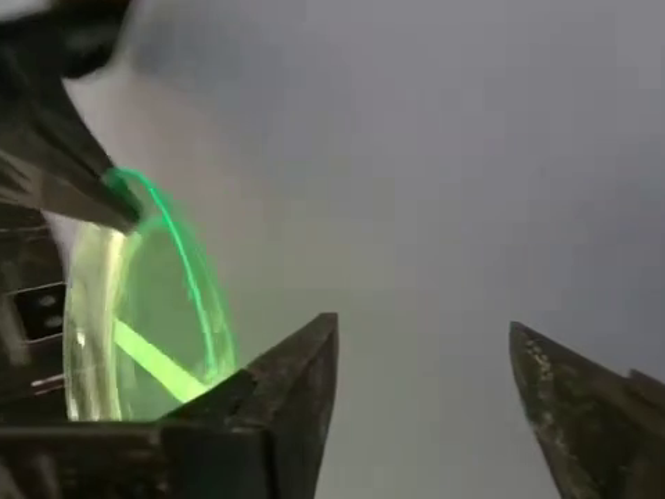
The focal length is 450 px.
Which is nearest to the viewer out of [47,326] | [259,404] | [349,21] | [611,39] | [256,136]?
[259,404]

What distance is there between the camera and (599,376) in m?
0.07

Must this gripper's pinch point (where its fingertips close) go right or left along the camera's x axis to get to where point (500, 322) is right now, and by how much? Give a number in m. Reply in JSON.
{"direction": "right", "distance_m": 0.034}

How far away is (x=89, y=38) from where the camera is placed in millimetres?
225

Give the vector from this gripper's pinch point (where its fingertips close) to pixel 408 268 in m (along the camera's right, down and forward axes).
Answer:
(0.007, -0.012, 0.057)

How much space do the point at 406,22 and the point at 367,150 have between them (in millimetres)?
45

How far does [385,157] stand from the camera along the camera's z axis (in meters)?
0.16

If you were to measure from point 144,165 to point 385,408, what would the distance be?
20.8 cm

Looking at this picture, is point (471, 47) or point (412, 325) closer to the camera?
point (471, 47)

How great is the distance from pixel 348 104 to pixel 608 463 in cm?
14.3

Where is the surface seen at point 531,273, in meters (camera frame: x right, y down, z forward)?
(0.061, 0.007, 0.133)

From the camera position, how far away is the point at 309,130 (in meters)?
0.19

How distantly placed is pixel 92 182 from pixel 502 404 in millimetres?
182

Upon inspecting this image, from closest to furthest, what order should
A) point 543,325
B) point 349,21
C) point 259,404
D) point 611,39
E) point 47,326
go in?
point 259,404
point 611,39
point 543,325
point 349,21
point 47,326

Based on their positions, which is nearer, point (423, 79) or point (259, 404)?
point (259, 404)

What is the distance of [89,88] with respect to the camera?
325 millimetres

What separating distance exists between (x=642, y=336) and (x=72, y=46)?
25.5cm

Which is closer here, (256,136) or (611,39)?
(611,39)

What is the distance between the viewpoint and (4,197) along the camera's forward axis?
0.639ft

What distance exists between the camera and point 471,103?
13.8cm

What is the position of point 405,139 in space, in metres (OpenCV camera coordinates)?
(0.026, -0.039, 0.156)

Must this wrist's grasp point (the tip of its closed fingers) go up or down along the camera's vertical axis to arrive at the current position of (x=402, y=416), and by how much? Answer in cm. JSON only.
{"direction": "down", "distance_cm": 4.8}

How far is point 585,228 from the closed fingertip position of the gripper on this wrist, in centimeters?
5.8

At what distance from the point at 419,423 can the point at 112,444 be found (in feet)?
0.50

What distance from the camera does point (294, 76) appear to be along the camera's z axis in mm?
187

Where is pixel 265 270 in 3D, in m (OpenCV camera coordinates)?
(-0.032, 0.010, 0.221)

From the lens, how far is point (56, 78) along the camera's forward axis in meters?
0.20
